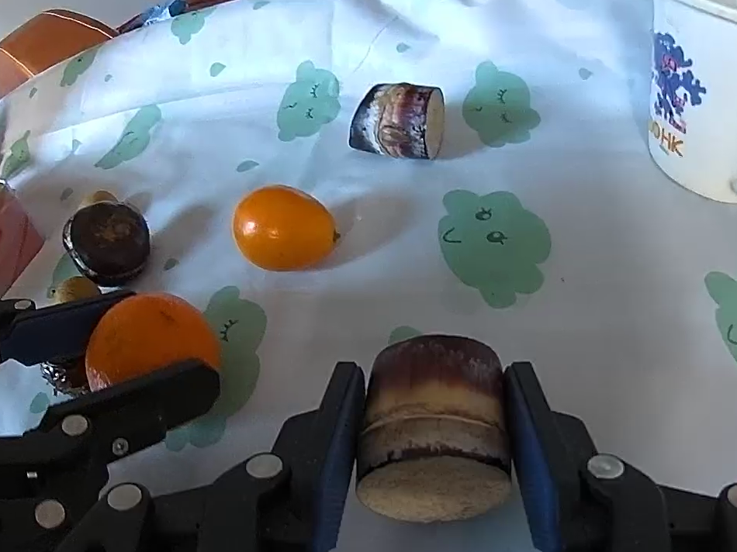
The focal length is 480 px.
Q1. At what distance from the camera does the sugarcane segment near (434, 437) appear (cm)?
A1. Maybe 9.2 cm.

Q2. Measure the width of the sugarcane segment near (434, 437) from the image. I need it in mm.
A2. I'd say 32 mm.

